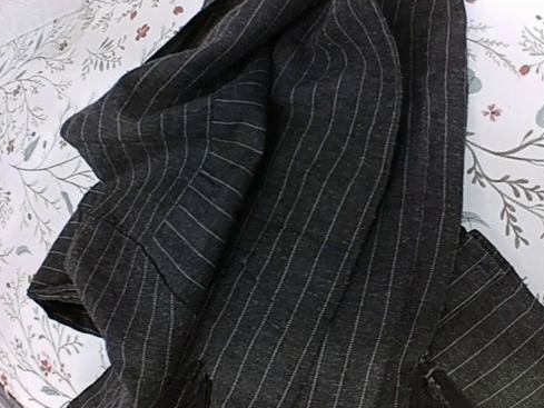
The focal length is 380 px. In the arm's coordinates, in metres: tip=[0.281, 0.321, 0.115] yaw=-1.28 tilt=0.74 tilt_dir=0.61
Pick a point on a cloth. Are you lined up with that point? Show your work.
Cloth: at (264, 238)
Going straight down, the gripper lands at: (354, 338)
Gap right in the image ≈ -0.044 m
Gap up in the image ≈ 0.049 m
Image right, in the arm's axes = (cos(yaw), sin(yaw)) = (cos(-1.28), sin(-1.28)) = (0.287, -0.958)
Image up, in the arm's axes = (-sin(yaw), cos(yaw)) = (0.958, 0.287)
Move = gap right × image right + gap up × image up = -0.044 × (0.287, -0.958) + 0.049 × (0.958, 0.287) = (0.034, 0.056) m
New position = tip + move = (0.281, 0.321) + (0.034, 0.056) = (0.315, 0.377) m
Length of the move = √(0.034² + 0.056²) = 0.066 m
Lined up (within 0.02 m)? 0.066 ≥ 0.02, so no
